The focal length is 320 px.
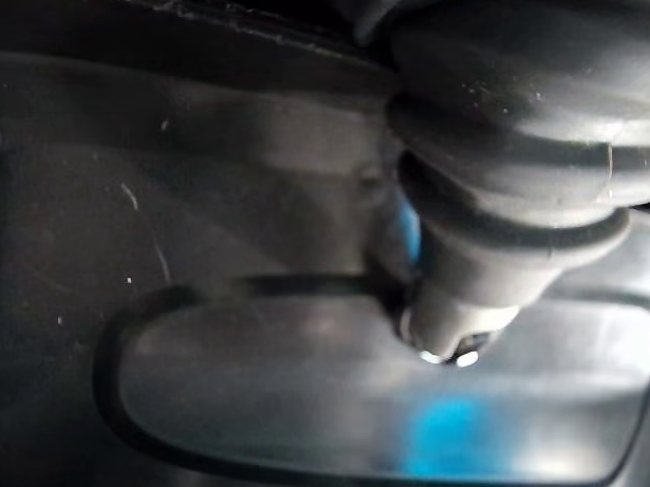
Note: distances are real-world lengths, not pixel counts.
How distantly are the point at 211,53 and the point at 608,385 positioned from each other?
188 millimetres

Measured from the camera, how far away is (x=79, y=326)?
3.89 inches

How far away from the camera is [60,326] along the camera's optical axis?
0.098m

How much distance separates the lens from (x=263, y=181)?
9.7cm

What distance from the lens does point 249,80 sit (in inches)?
3.48

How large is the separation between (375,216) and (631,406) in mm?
149

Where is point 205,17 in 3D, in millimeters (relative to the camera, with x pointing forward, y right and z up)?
(75, -27, 51)

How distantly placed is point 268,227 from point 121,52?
57 mm

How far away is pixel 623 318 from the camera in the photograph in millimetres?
119

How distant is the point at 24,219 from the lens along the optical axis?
90 millimetres

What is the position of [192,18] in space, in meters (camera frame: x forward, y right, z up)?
(0.075, -0.030, 0.051)

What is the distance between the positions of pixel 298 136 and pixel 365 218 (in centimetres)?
3.2

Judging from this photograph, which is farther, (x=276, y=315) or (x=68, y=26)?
(x=276, y=315)

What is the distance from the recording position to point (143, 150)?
0.300 feet

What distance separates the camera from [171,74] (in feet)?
0.288

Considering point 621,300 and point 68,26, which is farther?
point 621,300

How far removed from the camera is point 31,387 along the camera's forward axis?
0.098 meters

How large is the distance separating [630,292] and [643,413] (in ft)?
0.222

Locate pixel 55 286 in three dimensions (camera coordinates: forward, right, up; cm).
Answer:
(9.5, -7.9, -1.3)

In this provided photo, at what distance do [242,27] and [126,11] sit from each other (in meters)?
0.026

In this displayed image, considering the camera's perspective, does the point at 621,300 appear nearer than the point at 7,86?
No
